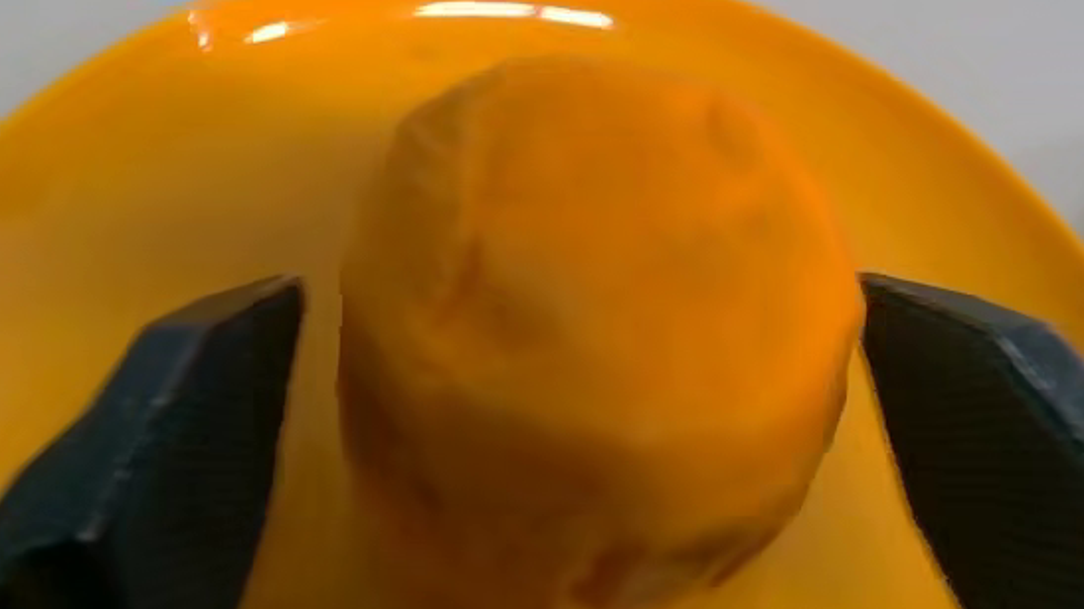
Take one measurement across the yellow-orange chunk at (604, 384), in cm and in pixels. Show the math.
Real size ≈ 6.5 cm
Opposite edges: (514, 57), (666, 606)
Apparent size = √((666 − 514)² + (606 − 57)²) = 570 px
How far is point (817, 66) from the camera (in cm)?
17.8
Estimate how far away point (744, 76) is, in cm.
18.1
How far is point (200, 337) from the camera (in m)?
0.07
